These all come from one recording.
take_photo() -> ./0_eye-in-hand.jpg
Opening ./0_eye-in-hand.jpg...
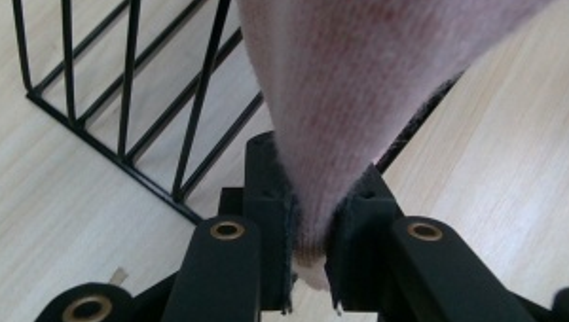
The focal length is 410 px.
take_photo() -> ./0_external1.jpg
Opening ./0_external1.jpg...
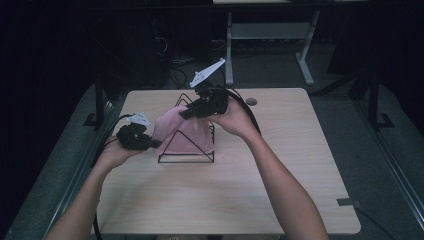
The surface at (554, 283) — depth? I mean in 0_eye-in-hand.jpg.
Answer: 19.9 centimetres
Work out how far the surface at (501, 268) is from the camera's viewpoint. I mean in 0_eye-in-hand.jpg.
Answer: 19.9 centimetres
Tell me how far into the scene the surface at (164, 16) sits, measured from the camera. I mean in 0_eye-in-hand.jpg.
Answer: 22.8 centimetres
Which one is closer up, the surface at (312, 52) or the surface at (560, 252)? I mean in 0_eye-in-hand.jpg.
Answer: the surface at (312, 52)
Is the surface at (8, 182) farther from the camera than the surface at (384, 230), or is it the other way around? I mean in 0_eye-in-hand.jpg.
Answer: the surface at (8, 182)
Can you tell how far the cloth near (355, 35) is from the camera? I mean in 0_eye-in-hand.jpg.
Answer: 6.1 centimetres
